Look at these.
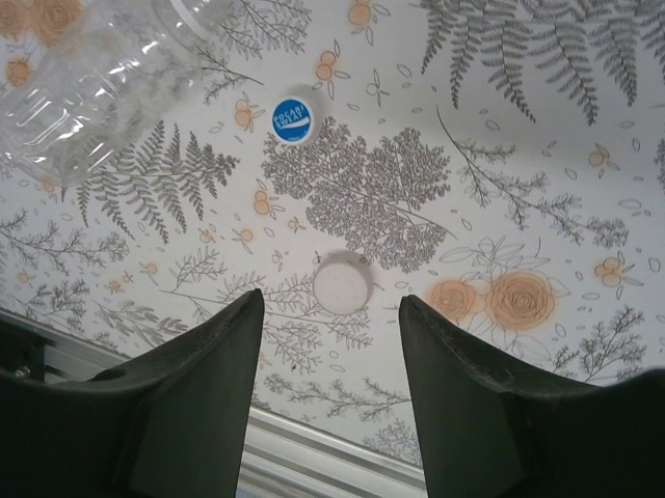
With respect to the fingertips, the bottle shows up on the left side of the frame.
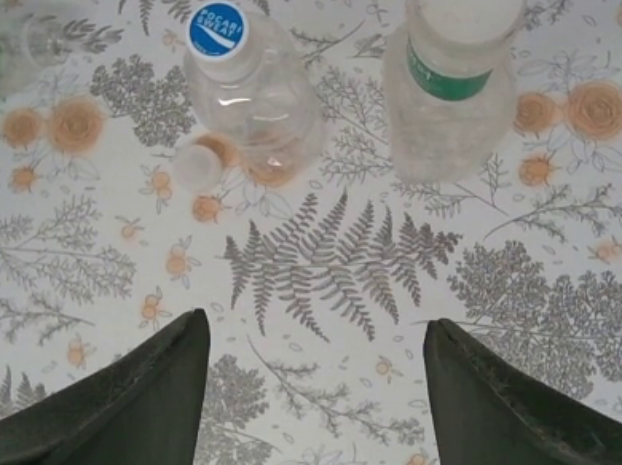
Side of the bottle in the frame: right.
